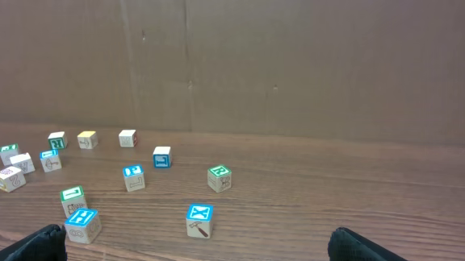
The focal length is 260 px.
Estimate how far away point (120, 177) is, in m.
0.469
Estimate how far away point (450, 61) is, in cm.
48.4
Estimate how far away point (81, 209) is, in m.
0.345
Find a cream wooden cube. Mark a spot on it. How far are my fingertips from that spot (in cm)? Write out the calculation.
Where the fingertips would meet: at (203, 239), depth ≈ 9.5 cm
Cream wooden cube: at (10, 180), depth ≈ 43.3 cm
Ahead = object depth − fingertip depth = 43.3 − 9.5 = 33.8 cm
Right of the fingertips ≈ -32.4 cm
Down from the fingertips ≈ 2.6 cm
Distance = √(ahead² + right² + down²) = √(33.8² + (-32.4)² + 2.6²) = 46.9 cm
